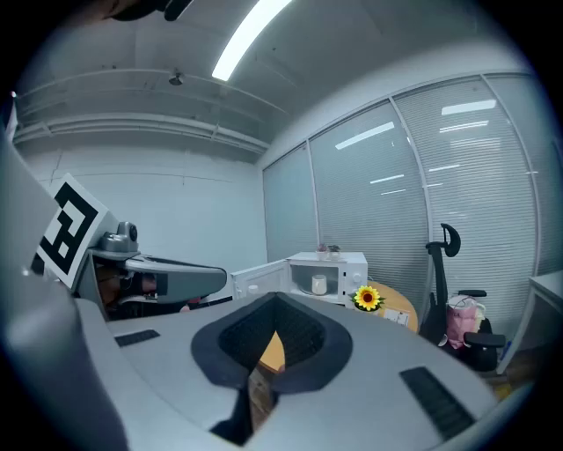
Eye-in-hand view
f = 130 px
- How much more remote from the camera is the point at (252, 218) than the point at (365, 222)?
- 4.1 ft.
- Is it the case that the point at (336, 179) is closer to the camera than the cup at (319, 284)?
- Nope.
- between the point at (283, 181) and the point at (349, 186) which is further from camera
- The point at (283, 181).
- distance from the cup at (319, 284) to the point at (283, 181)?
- 5.4 ft.
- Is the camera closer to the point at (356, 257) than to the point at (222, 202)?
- Yep.
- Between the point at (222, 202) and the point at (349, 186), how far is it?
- 6.1 ft.
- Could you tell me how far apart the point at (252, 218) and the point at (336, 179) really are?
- 5.1 ft.
